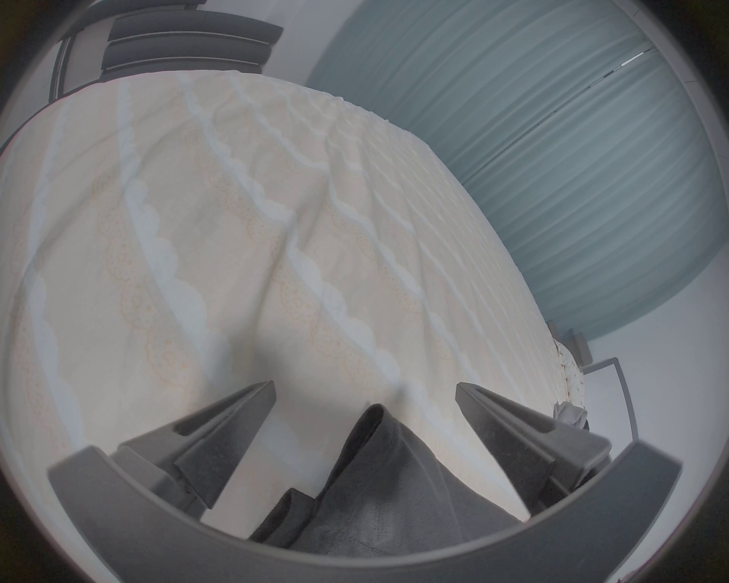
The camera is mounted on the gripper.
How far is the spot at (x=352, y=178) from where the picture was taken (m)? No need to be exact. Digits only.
0.21
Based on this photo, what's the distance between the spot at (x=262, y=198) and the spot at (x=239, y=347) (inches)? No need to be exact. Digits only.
4
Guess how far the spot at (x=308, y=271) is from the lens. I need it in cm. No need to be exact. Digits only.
12
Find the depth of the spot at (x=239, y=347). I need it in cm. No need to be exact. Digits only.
8
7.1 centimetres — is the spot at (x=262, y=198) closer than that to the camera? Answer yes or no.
no
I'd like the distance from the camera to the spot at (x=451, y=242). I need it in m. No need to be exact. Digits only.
0.31
